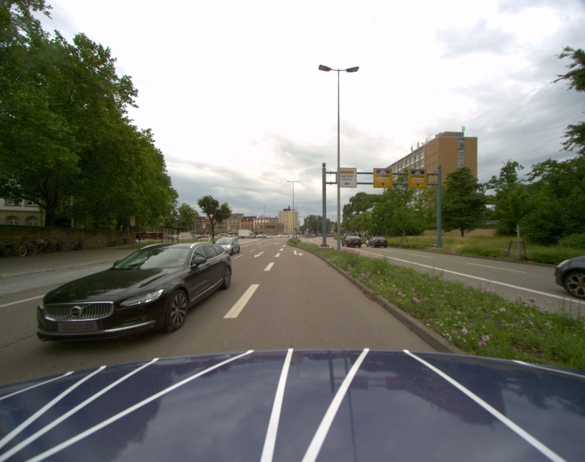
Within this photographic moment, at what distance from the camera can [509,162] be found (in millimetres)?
31820

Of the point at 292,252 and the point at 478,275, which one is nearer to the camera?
the point at 478,275

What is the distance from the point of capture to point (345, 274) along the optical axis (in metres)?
8.55

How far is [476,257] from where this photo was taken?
15805mm

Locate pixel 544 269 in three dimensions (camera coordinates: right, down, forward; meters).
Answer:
(12.18, 1.88, 10.95)

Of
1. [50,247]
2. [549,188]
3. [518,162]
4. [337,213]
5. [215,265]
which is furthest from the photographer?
[518,162]

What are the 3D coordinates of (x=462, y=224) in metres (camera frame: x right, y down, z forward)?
(24.26, -0.93, 32.38)

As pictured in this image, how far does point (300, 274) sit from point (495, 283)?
673 centimetres

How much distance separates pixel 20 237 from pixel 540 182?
49391 millimetres

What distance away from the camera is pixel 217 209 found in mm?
56160

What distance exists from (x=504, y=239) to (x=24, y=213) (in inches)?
2875

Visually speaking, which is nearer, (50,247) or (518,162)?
(50,247)

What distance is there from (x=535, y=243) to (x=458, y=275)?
18.5 m

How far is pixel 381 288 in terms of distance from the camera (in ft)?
17.5

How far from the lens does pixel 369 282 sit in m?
6.74

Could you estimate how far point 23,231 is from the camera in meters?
16.2

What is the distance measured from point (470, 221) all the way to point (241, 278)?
35233 mm

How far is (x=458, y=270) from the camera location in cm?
1016

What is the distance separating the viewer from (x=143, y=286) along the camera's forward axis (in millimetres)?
3623

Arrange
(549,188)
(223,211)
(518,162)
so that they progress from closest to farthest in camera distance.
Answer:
1. (549,188)
2. (518,162)
3. (223,211)

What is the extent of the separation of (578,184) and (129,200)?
46547 mm

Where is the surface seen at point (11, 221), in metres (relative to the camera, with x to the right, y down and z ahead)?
(-48.89, -1.58, 38.53)

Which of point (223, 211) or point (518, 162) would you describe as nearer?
point (518, 162)
